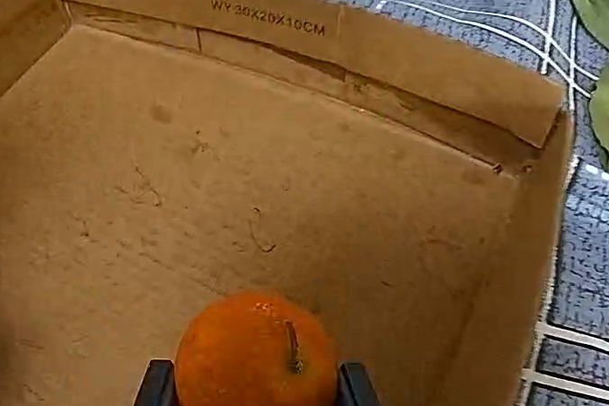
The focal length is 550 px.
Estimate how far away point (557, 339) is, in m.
0.139
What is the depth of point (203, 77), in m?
0.197
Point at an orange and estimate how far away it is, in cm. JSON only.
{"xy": [257, 368], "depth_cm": 10.3}
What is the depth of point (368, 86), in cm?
17.3
